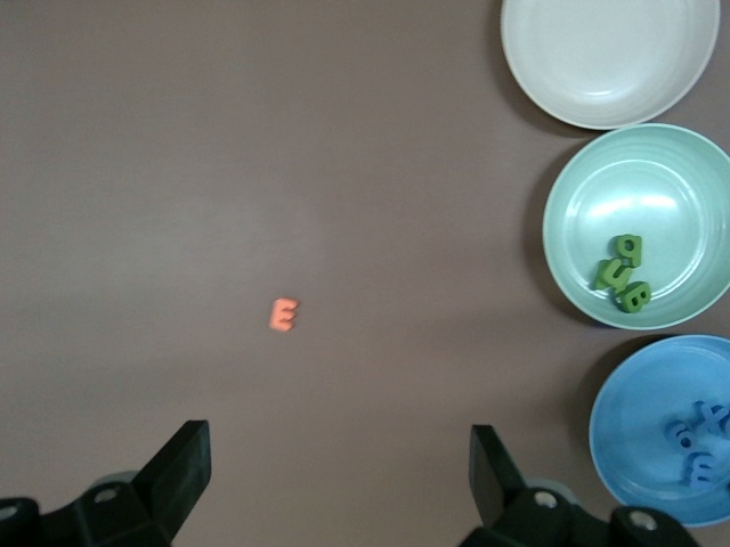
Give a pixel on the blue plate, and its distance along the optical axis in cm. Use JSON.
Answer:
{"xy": [639, 421], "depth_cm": 45.7}

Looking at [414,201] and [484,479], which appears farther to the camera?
[414,201]

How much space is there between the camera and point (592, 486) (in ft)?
1.540

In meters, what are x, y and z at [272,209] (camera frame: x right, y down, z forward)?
(-0.100, -0.072, 0.457)

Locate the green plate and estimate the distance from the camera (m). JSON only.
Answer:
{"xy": [672, 205], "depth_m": 0.440}

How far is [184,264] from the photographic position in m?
0.465

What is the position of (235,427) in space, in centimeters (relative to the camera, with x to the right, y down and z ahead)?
(-14.4, 16.2, 47.7)

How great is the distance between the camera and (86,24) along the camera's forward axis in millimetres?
447

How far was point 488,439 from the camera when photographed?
13.6 centimetres

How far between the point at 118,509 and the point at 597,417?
464 millimetres

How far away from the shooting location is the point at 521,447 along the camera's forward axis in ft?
1.538

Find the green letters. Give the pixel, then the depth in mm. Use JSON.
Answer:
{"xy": [622, 275], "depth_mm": 433}

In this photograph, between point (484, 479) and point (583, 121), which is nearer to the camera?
point (484, 479)

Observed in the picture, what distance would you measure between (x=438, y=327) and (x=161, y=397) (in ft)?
1.011

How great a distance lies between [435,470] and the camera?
1.554 feet

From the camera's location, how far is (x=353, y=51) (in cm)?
44.2

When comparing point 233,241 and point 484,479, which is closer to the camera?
point 484,479

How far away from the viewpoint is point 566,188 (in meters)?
0.431

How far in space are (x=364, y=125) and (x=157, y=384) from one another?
352 mm

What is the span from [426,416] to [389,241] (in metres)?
0.190
